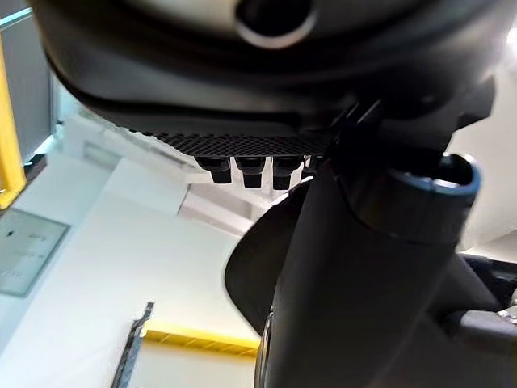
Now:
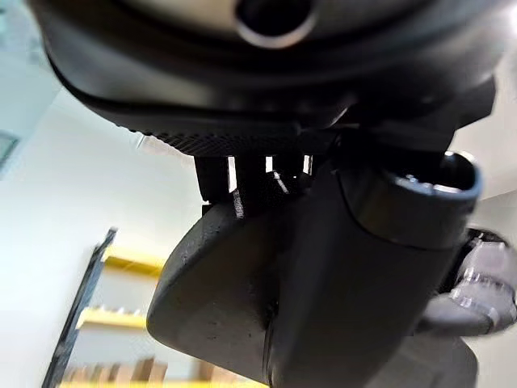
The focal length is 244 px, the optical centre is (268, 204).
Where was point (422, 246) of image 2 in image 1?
on the gripper
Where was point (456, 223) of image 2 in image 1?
on the gripper
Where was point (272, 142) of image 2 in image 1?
on the gripper
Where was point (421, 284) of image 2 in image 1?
on the gripper
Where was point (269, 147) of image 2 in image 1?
on the gripper
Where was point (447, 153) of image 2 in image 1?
on the gripper
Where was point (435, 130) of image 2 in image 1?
on the gripper
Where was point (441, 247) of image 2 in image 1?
on the gripper
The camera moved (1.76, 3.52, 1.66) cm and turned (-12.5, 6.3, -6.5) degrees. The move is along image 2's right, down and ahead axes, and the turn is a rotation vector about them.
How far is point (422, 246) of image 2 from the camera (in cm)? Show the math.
In image 1: it moves with the camera, so can't triangulate
Depth ~ 7.2 cm
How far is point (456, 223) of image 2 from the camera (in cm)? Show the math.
In image 1: it moves with the camera, so can't triangulate
Depth ~ 6.9 cm
